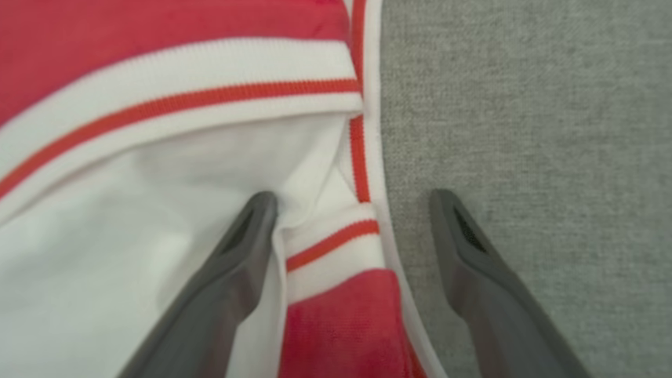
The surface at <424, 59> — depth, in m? approximately 0.096 meters
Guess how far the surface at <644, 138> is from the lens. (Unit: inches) approximately 3.5 inches
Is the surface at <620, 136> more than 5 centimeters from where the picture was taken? yes
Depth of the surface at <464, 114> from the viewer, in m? approximately 0.094 meters
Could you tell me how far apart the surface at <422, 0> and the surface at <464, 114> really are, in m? approximately 0.032 meters
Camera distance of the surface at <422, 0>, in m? approximately 0.097 meters
